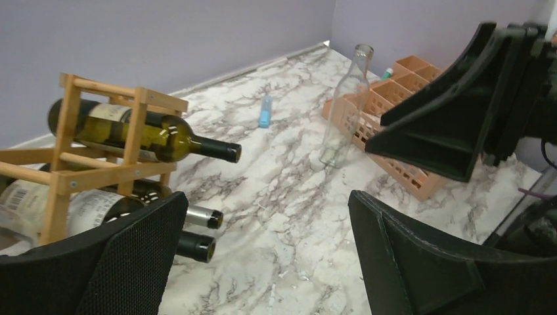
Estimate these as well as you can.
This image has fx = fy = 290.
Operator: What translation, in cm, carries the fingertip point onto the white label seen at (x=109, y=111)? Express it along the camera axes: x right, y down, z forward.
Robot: (-24.8, -9.2, 27.1)
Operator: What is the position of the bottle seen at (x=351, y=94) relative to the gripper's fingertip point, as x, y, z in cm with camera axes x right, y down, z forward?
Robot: (13.0, -13.5, 34.9)
